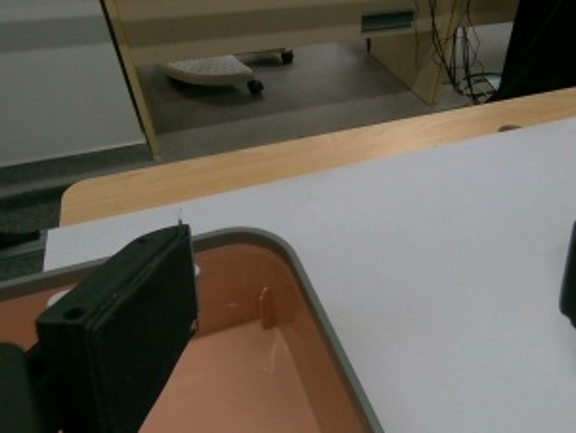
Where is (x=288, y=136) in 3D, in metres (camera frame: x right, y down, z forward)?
(0.006, -0.304, 1.598)

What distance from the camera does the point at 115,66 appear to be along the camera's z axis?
50.97 inches

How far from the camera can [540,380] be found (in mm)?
268

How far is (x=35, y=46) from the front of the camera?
1.208m

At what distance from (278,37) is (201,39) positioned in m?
0.252

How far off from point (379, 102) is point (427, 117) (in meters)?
1.299

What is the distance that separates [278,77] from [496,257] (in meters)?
1.775

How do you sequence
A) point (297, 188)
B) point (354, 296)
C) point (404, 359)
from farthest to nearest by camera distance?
point (297, 188) > point (354, 296) > point (404, 359)

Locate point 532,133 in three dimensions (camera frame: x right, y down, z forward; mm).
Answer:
(308, -105, 490)

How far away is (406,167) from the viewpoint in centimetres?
44.5

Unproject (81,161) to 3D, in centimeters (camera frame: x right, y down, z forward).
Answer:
(-67.7, -18.1, 145.4)

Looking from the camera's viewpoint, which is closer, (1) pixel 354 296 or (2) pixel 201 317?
(2) pixel 201 317

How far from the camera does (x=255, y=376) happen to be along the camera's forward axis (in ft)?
0.921

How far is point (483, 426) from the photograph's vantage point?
0.250m

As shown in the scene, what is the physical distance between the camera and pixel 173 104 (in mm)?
1801

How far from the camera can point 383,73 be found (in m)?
1.995

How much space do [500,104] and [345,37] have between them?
1.019 m

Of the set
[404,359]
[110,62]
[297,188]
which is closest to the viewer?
[404,359]

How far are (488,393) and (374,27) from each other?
1469 mm

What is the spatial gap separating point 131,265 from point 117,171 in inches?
58.81

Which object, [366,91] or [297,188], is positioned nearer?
[297,188]

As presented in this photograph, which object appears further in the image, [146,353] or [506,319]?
[506,319]

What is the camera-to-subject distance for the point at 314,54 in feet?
7.093
